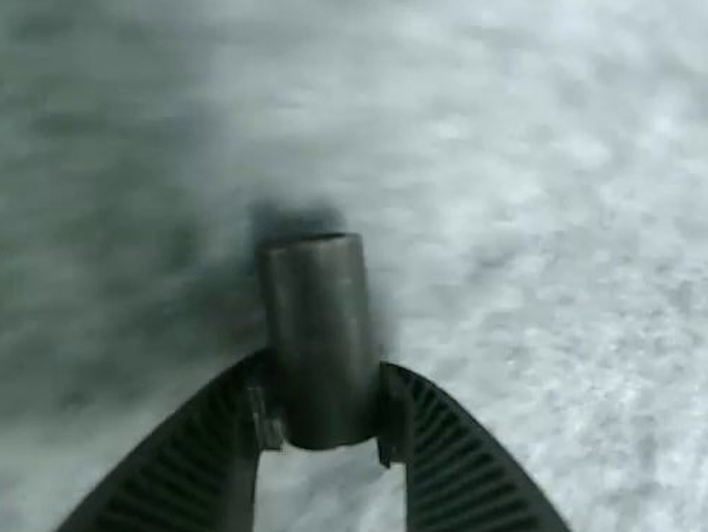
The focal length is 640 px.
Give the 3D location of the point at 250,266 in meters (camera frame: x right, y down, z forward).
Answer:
(-0.021, 0.000, 0.132)

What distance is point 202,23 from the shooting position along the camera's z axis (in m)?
0.124

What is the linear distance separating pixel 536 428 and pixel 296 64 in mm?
91

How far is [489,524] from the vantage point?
86 millimetres

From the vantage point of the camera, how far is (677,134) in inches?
5.00

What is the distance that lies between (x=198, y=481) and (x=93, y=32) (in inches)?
3.44

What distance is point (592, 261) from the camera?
0.132 metres

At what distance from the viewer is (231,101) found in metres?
0.126

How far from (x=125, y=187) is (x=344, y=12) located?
55 millimetres

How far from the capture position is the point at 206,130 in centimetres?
12.7

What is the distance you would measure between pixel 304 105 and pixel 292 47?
0.44 inches

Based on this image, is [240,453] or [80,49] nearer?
[240,453]

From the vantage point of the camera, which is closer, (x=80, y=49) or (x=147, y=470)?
(x=147, y=470)

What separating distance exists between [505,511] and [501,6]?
0.091 metres

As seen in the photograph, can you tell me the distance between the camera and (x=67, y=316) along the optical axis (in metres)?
0.134

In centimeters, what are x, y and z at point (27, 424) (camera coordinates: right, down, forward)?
(-6.9, 3.4, 13.8)

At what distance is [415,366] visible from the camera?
0.448 feet

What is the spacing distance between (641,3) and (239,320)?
0.101 metres

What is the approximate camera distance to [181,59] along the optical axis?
4.91 inches

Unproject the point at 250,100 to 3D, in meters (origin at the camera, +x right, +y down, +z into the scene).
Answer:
(-0.020, -0.033, 0.126)
